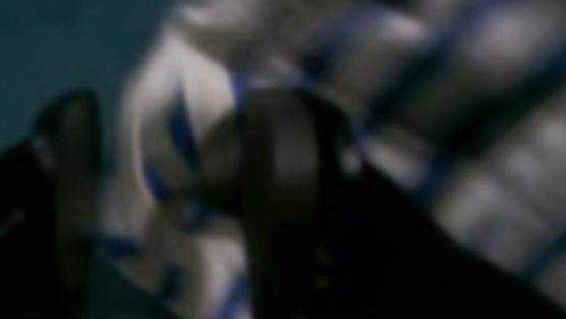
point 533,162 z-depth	16.0 centimeters
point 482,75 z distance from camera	16.2 centimeters
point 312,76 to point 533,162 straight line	6.3 centimeters
